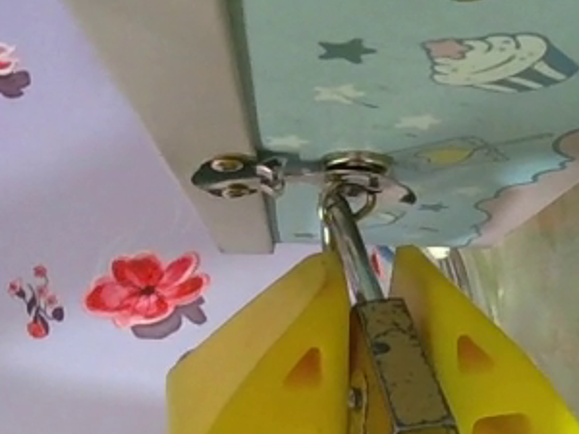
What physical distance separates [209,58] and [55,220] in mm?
734

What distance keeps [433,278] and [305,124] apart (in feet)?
0.091

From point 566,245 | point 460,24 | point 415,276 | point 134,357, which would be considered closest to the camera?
point 460,24

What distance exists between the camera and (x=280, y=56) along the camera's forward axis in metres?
0.088

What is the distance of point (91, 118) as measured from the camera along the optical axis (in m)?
0.805

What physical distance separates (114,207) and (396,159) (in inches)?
27.22

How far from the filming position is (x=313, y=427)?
98mm

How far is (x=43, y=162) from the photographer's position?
798 millimetres

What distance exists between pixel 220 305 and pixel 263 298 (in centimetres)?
66.1

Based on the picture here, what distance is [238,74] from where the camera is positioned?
0.091 meters

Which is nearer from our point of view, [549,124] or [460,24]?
[460,24]

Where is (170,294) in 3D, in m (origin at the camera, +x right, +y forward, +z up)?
(-0.115, 0.770, -0.078)

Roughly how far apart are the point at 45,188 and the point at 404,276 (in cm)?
73.1

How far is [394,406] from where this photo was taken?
3.32 inches

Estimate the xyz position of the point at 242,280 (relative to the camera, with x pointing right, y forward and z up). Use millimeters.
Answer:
(-46, 770, -65)

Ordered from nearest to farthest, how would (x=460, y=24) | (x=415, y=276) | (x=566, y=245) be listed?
(x=460, y=24) < (x=415, y=276) < (x=566, y=245)

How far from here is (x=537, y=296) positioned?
0.867 ft

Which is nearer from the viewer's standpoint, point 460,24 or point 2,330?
point 460,24

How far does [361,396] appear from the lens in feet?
0.305

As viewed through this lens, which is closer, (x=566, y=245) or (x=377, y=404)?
(x=377, y=404)

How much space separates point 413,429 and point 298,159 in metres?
0.052

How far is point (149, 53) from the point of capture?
3.39 inches

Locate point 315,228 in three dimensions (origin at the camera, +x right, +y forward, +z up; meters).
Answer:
(0.006, 0.165, -0.003)
